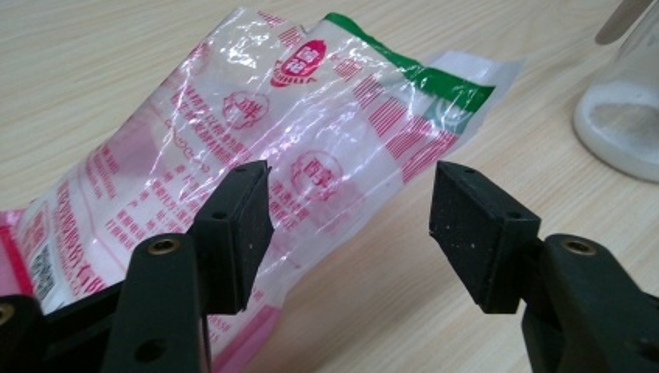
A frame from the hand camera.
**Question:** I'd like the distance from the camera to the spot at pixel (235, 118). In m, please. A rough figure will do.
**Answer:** 0.14

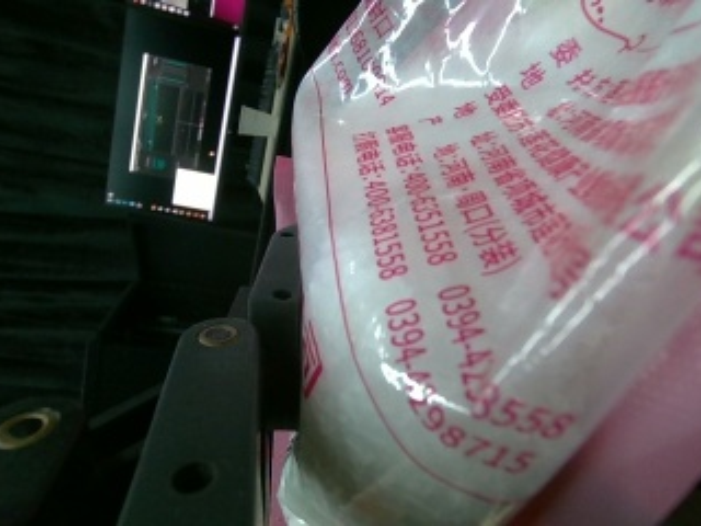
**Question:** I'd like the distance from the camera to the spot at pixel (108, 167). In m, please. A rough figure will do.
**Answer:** 1.82

